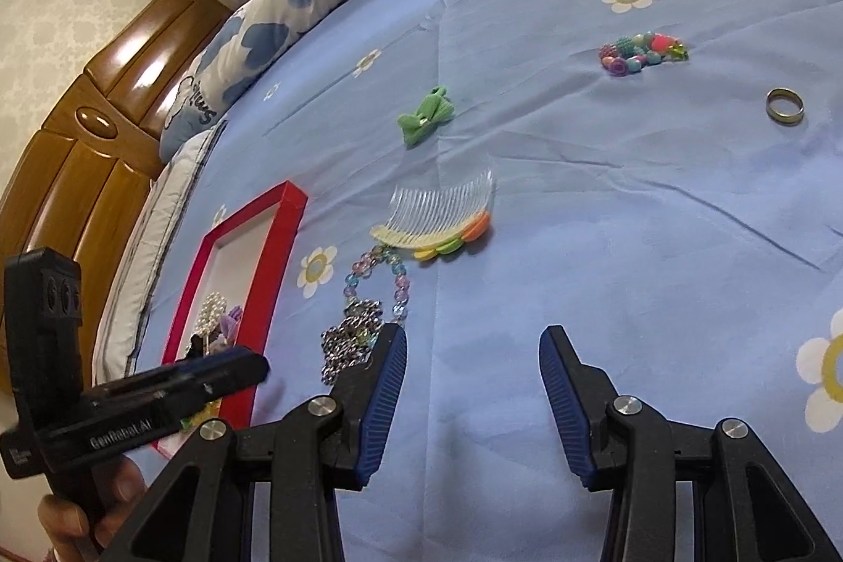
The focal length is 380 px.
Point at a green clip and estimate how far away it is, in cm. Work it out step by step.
Position in the image: (436, 108)
Edges: (402, 133), (447, 99)
Span in pixels = √((447 − 402)² + (133 − 99)²) = 56 px
Actual span ≈ 4.4 cm
Distance = focal length × actual span / span in pixels = 380 × 4.4 / 56 = 29.9 cm
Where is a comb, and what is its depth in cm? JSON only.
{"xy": [429, 223], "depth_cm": 23.2}
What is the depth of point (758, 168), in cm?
13.8
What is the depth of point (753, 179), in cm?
13.7
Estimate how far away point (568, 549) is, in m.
0.101
